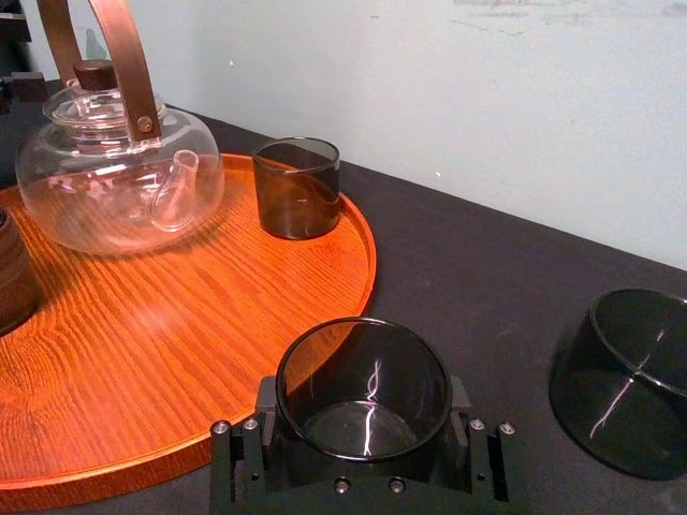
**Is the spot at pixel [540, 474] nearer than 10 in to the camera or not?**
Yes.

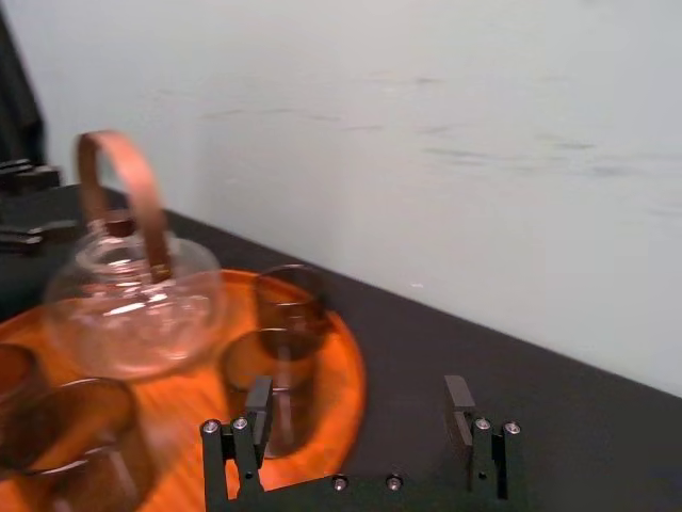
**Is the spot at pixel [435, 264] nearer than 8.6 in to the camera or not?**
No.

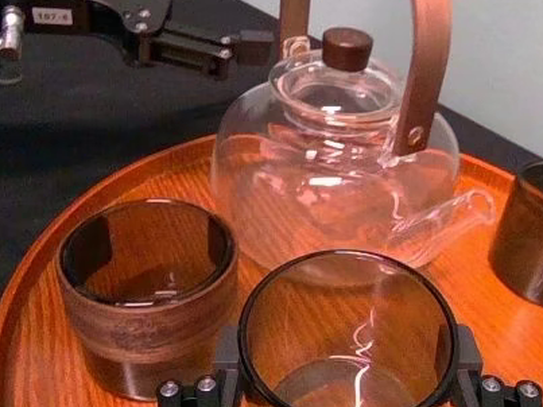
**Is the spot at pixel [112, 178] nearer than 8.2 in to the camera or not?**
No.

